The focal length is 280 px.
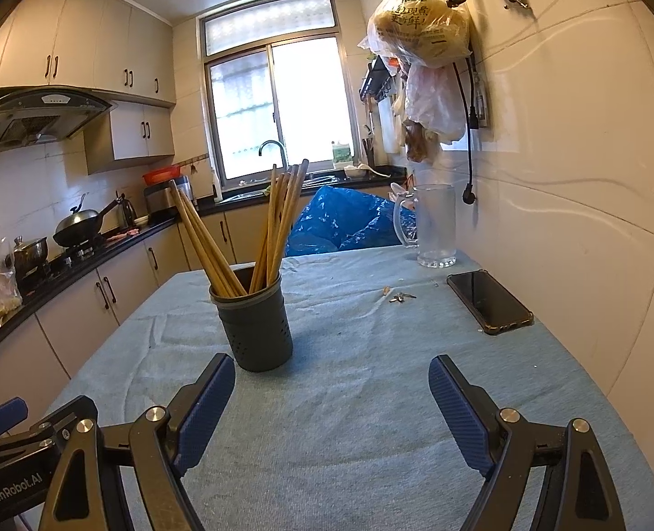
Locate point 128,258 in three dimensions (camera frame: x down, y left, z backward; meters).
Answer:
(-0.049, 0.988, -1.134)

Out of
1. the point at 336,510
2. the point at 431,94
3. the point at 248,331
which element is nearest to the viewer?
the point at 336,510

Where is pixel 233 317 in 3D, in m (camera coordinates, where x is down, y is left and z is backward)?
(0.053, 0.096, -0.271)

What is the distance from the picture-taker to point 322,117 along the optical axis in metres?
1.943

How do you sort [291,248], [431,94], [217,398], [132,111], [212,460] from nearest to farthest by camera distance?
[217,398]
[212,460]
[431,94]
[291,248]
[132,111]

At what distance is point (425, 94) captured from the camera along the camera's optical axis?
632 mm

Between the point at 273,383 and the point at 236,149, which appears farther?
the point at 236,149

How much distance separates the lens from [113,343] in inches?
14.64

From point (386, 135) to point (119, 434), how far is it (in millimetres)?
1870

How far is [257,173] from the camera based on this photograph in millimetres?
2142

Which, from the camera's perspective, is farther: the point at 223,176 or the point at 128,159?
the point at 223,176

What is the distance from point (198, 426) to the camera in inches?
2.74

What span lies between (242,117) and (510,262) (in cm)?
219.5

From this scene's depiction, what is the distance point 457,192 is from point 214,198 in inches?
68.74

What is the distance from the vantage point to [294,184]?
0.315m

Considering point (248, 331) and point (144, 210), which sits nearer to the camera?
point (248, 331)

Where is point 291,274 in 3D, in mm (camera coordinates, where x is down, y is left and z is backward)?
(18, 72, -556)

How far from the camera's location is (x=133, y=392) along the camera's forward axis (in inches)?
10.45

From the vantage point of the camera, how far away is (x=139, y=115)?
4.684 feet

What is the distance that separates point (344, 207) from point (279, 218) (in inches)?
23.66

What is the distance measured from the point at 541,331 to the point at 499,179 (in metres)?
0.403

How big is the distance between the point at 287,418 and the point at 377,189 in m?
1.399

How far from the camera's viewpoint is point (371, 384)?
0.260 metres
